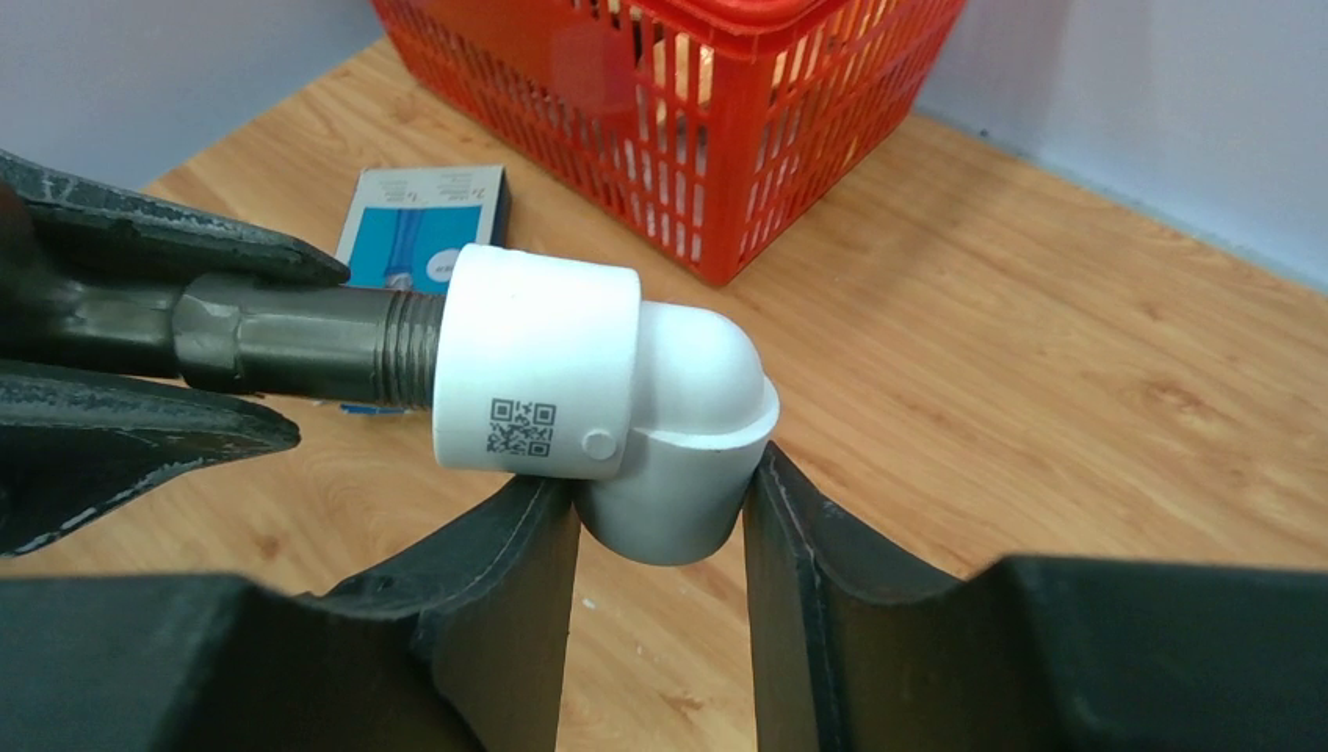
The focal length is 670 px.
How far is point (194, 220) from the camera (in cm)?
10.3
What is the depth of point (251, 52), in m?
0.615
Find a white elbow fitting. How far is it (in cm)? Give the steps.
Pixel: (602, 387)
Edge pixels: (444, 321), (751, 475)
Apparent size = √((751 − 444)² + (475 − 321)²) = 343 px
Actual size ≈ 5.7 cm
Distance = focal length × actual size ÷ apparent size = 670 × 5.7 ÷ 343 = 11.1 cm
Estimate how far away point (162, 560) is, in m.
0.398
